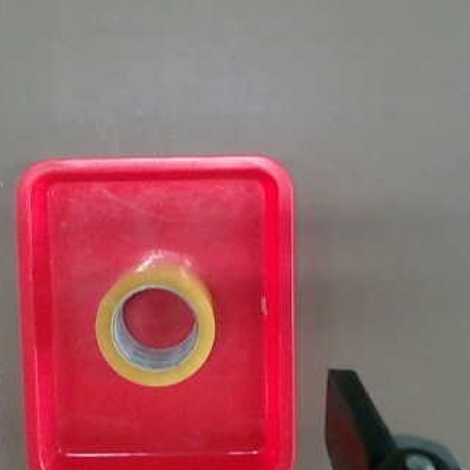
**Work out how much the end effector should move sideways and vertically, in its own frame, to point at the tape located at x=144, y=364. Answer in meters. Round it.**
0.04 left; 0.16 down

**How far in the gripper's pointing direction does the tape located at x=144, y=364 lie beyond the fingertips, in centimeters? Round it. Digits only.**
35

